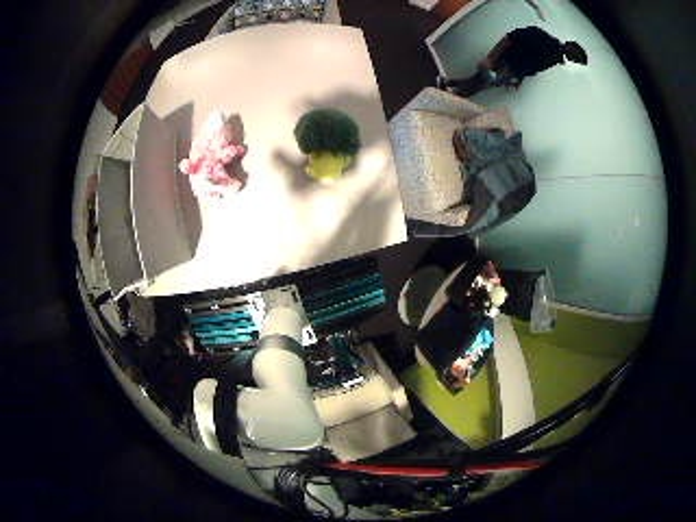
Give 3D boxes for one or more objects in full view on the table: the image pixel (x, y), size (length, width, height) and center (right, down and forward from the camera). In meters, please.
green broccoli plush toy: [331, 140]; [0.138, 0.119, 0.089]; [-0.047, -0.234, 0.276] m

